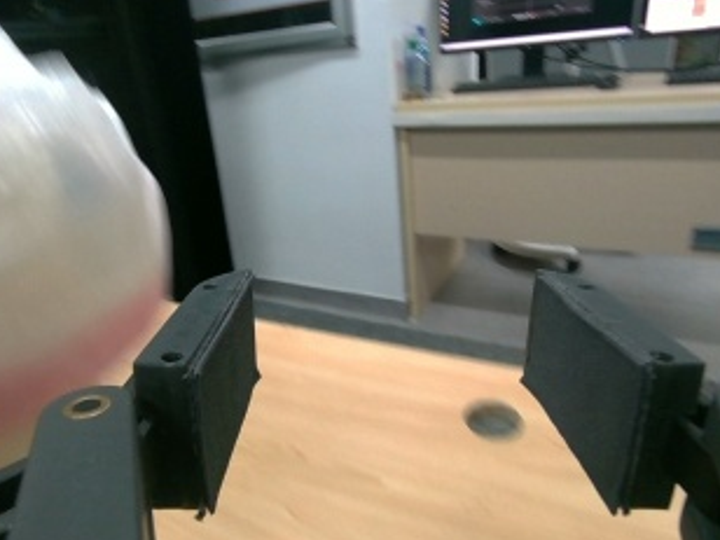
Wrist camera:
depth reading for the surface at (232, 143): 5.8 ft
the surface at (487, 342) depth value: 5.2 ft
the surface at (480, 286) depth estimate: 6.3 ft
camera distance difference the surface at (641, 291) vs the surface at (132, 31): 1.2 ft
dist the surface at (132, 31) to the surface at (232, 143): 1.6 ft
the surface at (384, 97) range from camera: 4.9 ft
